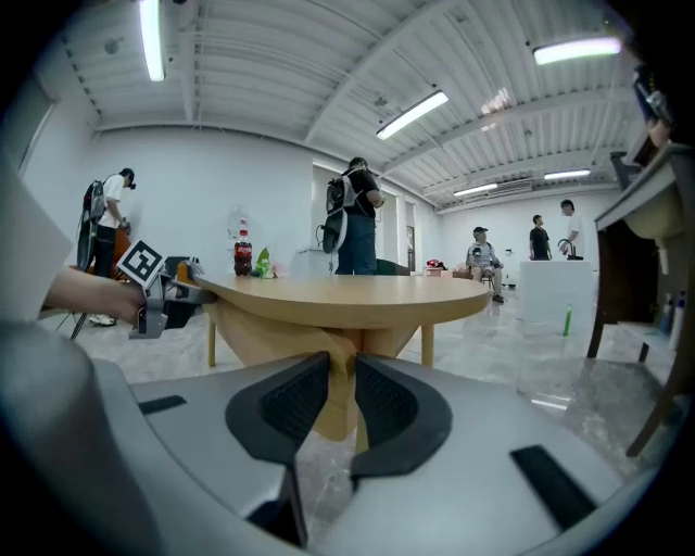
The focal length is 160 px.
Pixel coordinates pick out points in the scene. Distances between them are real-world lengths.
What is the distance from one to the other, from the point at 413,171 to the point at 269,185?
3378 millimetres

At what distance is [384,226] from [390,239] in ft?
1.212

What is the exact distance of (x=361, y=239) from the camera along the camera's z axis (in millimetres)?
1547

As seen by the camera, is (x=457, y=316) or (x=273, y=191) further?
(x=273, y=191)

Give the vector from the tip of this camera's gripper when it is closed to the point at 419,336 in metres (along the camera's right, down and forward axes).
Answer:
(0.552, 0.394, 0.986)

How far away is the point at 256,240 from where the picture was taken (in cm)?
221.2

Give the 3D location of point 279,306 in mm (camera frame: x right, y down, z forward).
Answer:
(-44, 22, 106)

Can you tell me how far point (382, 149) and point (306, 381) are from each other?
390.7 centimetres

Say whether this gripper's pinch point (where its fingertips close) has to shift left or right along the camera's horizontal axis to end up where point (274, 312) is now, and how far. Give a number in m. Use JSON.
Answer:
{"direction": "left", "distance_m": 0.042}

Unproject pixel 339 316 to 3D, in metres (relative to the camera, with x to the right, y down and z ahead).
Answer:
(-0.003, 0.025, 0.095)

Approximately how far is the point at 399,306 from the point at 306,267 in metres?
2.241

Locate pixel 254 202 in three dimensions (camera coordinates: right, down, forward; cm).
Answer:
(-134.9, -108.2, 217.3)

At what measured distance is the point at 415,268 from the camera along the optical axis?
4.704m

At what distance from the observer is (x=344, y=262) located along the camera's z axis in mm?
1746

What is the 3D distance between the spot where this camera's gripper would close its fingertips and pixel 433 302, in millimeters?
73

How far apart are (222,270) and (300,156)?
92.34 inches

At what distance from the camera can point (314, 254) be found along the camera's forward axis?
222.3cm

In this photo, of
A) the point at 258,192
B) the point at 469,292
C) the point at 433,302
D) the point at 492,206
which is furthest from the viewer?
the point at 492,206

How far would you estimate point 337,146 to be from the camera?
9.035ft

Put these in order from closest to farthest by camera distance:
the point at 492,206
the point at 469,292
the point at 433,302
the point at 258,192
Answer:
the point at 433,302 < the point at 469,292 < the point at 258,192 < the point at 492,206

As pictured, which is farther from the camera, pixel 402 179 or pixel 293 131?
pixel 402 179

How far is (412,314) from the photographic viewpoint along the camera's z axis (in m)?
0.092

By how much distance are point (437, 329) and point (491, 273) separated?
6.168 feet

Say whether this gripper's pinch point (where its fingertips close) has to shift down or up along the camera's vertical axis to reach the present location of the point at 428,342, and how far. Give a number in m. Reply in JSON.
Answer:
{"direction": "down", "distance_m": 0.141}

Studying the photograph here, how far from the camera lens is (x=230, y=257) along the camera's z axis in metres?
1.782

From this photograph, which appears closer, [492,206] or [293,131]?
[293,131]

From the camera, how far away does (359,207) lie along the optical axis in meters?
1.520
